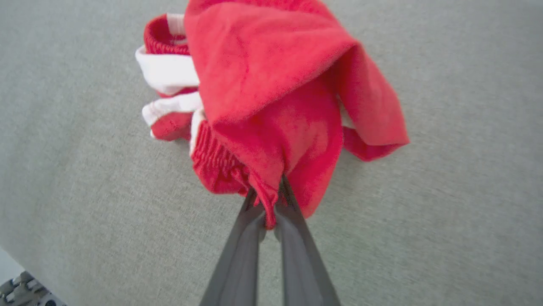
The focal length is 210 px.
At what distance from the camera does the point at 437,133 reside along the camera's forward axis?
0.157m

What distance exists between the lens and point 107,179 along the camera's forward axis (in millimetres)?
168

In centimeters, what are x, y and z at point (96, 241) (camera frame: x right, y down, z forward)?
(-13.3, 6.8, 15.7)

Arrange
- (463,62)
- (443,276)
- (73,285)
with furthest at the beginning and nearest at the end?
1. (463,62)
2. (73,285)
3. (443,276)

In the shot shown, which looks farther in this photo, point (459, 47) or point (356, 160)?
point (459, 47)

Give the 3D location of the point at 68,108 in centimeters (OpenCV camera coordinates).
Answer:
(-18.5, -4.1, 18.7)

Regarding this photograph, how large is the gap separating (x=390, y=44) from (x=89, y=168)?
0.282 meters

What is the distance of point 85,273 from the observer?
152mm

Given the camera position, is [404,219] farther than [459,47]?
No

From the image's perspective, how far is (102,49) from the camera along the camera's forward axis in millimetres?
201

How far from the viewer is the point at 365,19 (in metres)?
0.196

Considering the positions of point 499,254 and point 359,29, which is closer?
point 499,254

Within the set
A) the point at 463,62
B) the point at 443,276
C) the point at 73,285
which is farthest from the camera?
the point at 463,62

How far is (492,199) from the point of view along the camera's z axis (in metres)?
0.140

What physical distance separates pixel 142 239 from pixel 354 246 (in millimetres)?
150

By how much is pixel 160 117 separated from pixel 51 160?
14.0cm

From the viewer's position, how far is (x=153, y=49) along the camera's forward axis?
0.506 ft

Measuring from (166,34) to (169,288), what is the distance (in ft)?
0.631

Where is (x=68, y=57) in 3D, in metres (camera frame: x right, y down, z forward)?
(-0.204, -0.097, 0.204)

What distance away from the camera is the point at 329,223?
0.143 meters

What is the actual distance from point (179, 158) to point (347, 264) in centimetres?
14.2

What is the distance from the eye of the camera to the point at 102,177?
169 mm

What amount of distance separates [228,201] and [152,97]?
11.2 centimetres
